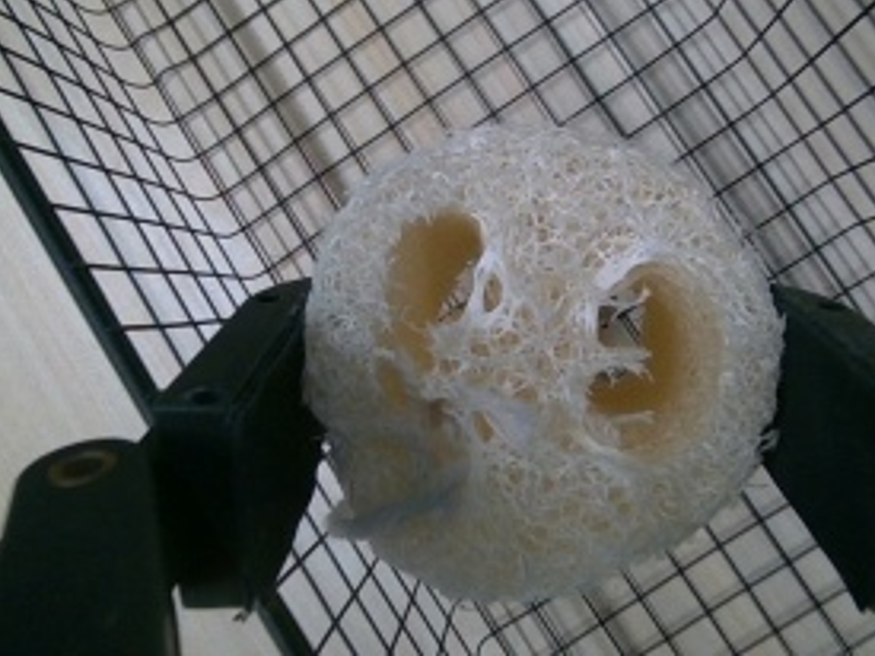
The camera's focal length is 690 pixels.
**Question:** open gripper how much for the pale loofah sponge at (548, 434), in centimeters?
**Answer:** 5.7 centimeters

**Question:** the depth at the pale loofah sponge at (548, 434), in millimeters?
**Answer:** 77 millimeters

